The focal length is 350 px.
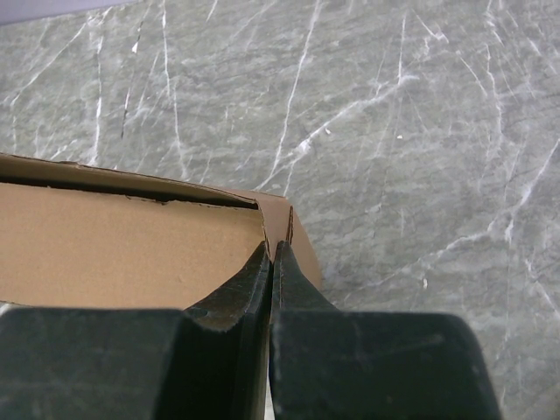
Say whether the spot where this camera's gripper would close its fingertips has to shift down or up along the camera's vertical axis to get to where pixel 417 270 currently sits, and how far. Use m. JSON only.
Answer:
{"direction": "down", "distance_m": 0.039}

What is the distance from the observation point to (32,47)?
0.51m

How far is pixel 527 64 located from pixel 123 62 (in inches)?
19.57

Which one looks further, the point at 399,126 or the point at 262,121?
the point at 262,121

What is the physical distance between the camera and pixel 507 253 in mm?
310

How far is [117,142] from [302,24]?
27.8 centimetres

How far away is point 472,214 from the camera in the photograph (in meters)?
0.33

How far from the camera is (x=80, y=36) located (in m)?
0.50

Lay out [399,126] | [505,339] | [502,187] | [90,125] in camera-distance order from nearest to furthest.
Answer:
[505,339] < [502,187] < [399,126] < [90,125]

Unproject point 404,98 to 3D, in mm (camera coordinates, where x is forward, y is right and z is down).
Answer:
(378, 130, -121)

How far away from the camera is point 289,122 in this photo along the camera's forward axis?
0.39m

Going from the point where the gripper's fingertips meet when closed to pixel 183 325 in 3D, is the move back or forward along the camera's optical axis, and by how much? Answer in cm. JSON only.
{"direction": "back", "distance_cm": 11.4}

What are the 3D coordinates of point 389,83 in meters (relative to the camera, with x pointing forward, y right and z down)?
(0.388, 0.117, -0.141)

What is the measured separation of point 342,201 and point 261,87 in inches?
6.99

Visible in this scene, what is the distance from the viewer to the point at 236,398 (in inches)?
2.52

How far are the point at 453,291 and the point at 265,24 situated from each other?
390mm

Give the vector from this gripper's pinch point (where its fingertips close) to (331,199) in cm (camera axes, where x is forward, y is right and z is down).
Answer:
(20.6, 5.1, -2.8)

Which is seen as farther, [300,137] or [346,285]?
[300,137]

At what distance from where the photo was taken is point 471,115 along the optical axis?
0.36 metres

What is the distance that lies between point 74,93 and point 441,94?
471 millimetres

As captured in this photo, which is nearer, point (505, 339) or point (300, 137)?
point (505, 339)

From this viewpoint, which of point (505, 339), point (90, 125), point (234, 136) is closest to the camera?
point (505, 339)

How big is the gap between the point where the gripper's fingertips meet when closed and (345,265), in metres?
0.20

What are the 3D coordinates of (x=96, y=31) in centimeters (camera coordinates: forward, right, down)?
(50.1, -28.0, -26.1)

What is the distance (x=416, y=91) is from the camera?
37.8 centimetres

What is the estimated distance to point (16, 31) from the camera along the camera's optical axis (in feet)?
1.75

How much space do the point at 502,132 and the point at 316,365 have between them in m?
0.39
